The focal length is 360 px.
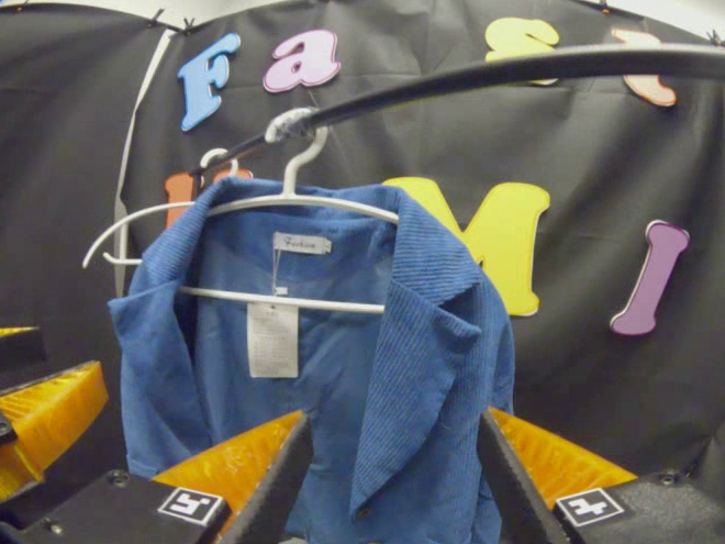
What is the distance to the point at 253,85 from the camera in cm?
83.5

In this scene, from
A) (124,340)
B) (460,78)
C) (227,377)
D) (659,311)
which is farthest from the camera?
(659,311)

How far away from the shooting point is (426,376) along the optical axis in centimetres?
25.0

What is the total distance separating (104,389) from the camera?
0.729 meters

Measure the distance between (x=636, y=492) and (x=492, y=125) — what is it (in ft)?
2.637

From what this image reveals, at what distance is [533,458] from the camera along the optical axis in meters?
0.095

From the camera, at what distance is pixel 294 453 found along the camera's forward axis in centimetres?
12.2

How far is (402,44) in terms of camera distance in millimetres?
746

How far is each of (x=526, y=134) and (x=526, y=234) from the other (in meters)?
0.267

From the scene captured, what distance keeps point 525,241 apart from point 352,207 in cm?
49.9

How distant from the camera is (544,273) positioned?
2.179 ft

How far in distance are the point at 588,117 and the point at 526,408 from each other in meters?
0.799

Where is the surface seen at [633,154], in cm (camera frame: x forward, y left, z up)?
(59.0, -60.9, 31.4)

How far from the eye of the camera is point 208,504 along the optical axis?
6.6 cm

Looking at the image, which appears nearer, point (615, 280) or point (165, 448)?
point (165, 448)

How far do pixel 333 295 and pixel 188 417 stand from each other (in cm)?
21.6

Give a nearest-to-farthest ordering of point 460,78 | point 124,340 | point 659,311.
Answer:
point 460,78
point 124,340
point 659,311

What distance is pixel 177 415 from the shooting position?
30.3cm

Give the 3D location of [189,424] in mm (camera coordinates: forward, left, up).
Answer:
(312, 189, -181)

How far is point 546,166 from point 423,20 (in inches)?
22.70

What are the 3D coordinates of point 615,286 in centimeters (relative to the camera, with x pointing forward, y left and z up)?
(61.8, -54.1, -3.2)

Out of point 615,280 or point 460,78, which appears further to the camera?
point 615,280

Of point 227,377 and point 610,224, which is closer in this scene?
point 227,377
